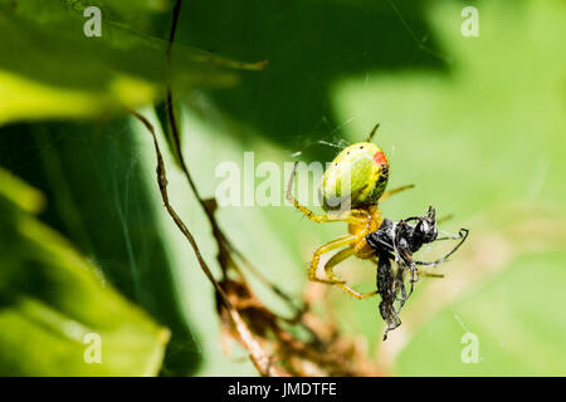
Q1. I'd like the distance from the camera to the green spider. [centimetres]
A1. 5.8 cm

